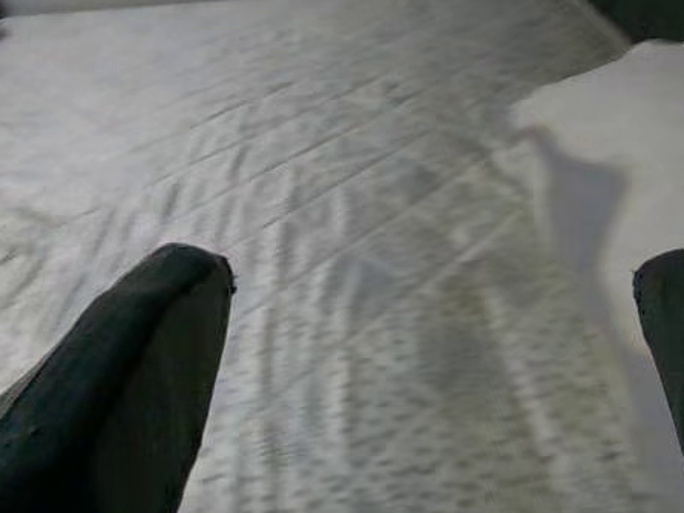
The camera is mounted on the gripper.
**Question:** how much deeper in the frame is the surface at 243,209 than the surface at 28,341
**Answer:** ~134 millimetres

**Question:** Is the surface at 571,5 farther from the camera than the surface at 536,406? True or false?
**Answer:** true

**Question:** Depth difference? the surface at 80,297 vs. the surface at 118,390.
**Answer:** ~581 millimetres

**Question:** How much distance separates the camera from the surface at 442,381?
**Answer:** ~522 millimetres

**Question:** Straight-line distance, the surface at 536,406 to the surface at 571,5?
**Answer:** ~948 millimetres

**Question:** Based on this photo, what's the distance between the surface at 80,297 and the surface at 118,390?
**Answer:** ~628 millimetres

